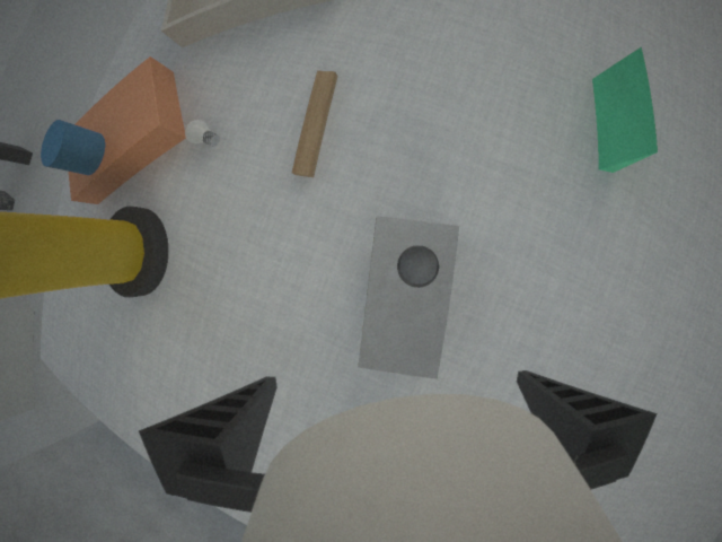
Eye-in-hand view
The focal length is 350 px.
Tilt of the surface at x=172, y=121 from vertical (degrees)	0 degrees
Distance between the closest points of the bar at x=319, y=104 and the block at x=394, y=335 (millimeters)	70 millimeters
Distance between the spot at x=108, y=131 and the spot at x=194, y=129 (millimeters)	104 millimeters
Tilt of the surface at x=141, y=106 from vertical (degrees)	90 degrees
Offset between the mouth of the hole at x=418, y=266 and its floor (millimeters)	27 millimeters
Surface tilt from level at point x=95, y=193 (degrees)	90 degrees
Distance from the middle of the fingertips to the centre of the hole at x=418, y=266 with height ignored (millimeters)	42 millimeters
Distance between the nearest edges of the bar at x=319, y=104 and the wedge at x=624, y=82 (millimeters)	220 millimeters
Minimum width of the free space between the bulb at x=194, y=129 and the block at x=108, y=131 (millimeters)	10 millimeters
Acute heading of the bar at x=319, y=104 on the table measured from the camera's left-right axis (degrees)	78 degrees
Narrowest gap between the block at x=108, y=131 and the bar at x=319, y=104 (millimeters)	124 millimeters
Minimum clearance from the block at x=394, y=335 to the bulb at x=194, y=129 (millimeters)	166 millimeters
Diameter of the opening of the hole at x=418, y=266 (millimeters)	24 millimeters
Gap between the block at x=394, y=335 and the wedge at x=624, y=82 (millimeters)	137 millimeters
